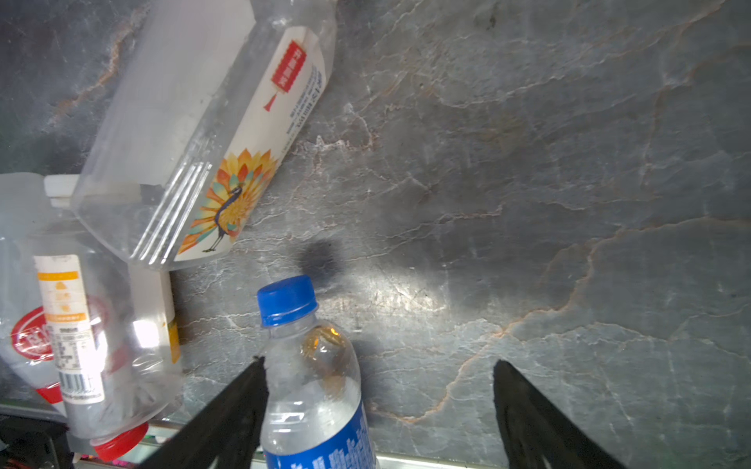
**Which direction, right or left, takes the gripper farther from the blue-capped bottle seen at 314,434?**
right

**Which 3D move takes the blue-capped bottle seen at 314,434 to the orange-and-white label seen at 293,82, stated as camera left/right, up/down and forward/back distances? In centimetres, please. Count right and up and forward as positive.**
(-0.6, 15.5, -1.3)

